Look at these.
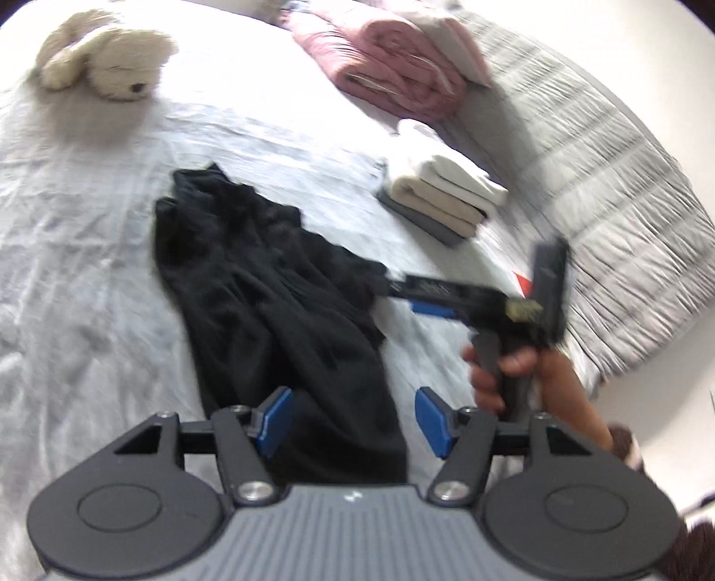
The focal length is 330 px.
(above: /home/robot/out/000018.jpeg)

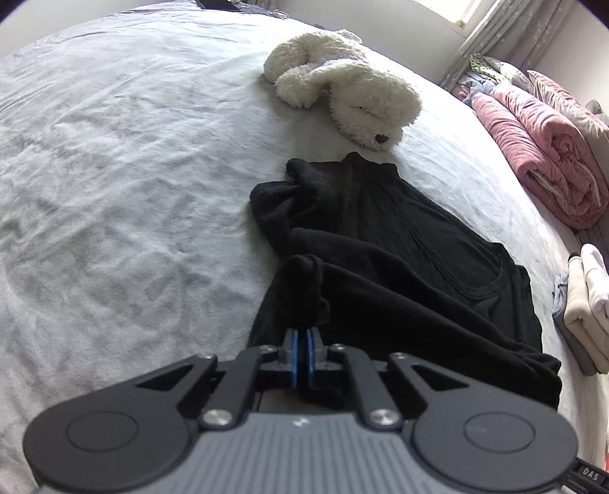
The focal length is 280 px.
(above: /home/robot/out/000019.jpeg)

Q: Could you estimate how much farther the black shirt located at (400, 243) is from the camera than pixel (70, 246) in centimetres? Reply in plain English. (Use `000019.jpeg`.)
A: 11.1 centimetres more distance.
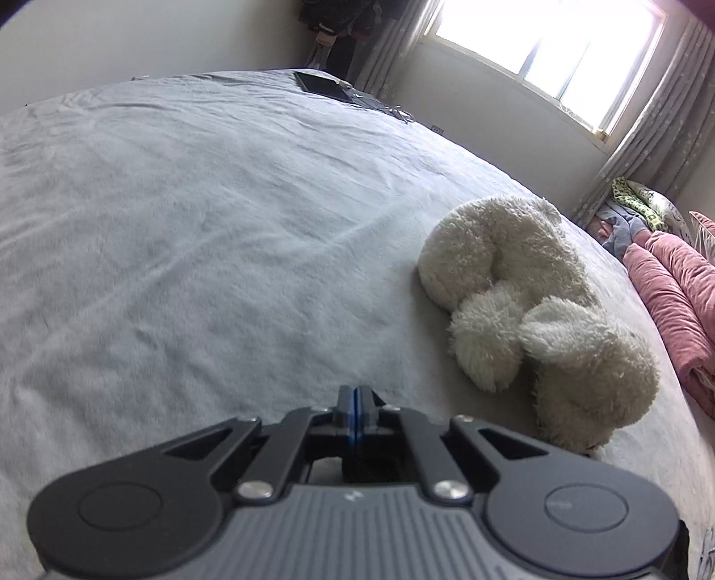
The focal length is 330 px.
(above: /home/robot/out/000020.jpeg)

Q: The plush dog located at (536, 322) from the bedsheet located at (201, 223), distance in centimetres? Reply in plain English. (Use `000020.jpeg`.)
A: Somewhere around 27.9 centimetres.
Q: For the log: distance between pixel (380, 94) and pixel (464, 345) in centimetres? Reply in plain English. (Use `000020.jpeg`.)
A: That's roughly 211.0 centimetres.
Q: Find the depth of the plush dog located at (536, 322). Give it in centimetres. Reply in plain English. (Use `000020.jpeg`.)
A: 22.3 centimetres.
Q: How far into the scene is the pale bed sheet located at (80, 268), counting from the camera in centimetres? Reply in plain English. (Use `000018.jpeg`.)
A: The camera is 19.2 centimetres from the pale bed sheet located at (80, 268).
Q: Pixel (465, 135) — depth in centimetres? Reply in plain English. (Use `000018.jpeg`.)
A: Looks like 103.8 centimetres.
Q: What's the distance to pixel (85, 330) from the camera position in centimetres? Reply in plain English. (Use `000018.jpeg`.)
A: Depth: 17.6 centimetres.
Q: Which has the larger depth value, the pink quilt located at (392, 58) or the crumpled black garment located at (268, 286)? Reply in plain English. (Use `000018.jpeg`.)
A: It would be the pink quilt.
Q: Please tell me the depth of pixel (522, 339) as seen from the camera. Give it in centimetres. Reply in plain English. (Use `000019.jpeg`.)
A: About 24.8 centimetres from the camera.
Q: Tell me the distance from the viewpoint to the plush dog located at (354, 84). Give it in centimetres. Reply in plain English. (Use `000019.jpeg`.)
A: Depth: 29.9 centimetres.
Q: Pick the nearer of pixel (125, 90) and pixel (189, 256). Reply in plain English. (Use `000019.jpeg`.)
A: I'd say pixel (189, 256).
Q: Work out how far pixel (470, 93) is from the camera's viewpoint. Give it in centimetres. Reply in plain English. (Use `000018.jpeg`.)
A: It's 101.7 centimetres away.
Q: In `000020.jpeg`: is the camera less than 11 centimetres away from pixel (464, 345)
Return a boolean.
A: False
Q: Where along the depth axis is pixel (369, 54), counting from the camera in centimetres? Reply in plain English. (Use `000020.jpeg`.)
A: It's roughly 165.4 centimetres from the lens.
